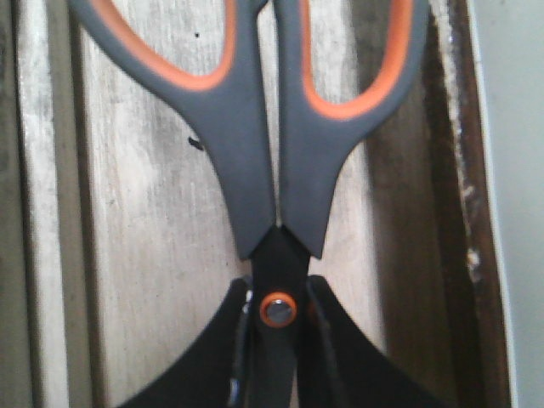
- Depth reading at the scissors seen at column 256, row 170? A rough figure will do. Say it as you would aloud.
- Nine centimetres
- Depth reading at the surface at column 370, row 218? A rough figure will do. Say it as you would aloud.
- Twenty centimetres
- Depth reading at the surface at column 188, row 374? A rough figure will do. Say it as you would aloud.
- Seven centimetres
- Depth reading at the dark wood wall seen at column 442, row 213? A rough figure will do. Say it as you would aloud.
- Twelve centimetres
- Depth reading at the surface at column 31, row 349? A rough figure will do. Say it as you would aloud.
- Twelve centimetres
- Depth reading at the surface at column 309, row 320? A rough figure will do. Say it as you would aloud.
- Ten centimetres
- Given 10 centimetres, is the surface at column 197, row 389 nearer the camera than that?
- Yep
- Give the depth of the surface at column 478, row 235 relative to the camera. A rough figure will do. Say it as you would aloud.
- Eleven centimetres
